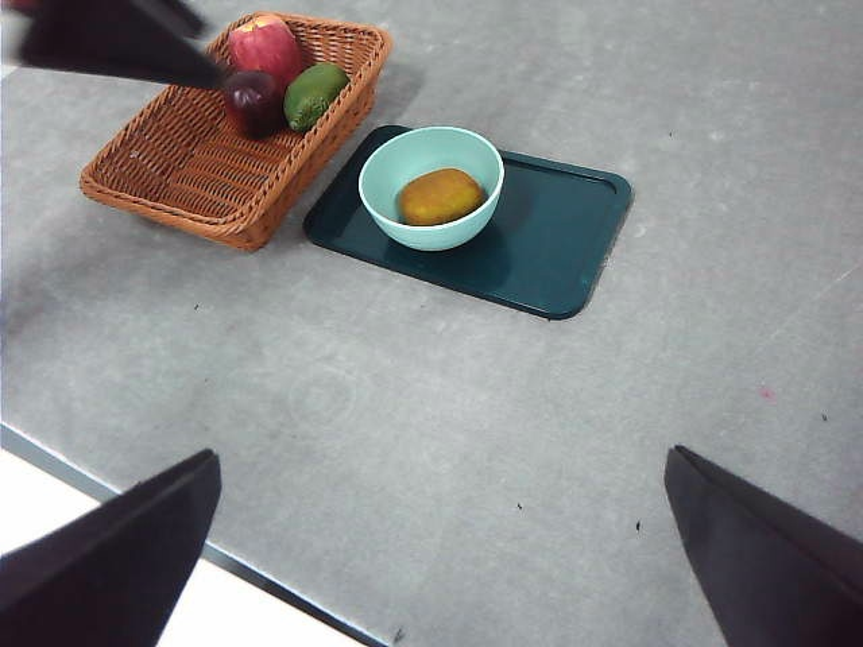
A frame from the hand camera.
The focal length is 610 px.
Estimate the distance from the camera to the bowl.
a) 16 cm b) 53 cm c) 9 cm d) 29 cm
b)

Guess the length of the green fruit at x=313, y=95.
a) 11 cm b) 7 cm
b)

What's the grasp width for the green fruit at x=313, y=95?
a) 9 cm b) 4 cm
b)

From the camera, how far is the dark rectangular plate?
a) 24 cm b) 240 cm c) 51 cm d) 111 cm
c)

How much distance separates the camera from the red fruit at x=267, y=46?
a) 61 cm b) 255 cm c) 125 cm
a)

